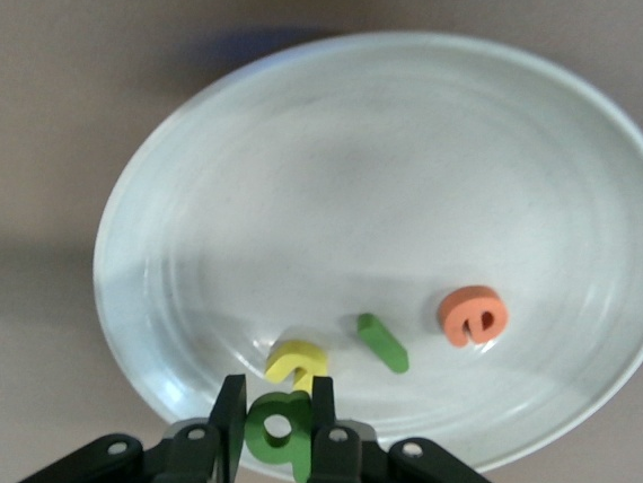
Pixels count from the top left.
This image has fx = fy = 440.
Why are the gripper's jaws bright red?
They aren't red; they're black.
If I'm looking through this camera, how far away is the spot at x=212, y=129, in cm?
That's 12.8 centimetres.
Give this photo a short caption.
Gripper above colourful pieces in a white dish
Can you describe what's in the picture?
A black gripper is at a green letter-like piece near the edge of a large whitish oval dish, which also holds yellow, green and orange pieces.
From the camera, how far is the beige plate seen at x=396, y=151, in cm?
Its depth is about 14.4 centimetres.
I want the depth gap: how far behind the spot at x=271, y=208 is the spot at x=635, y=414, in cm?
Depth difference is 5.7 centimetres.
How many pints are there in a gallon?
There are eight pints in a gallon.
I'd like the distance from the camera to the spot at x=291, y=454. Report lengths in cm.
The depth is 14.4 centimetres.
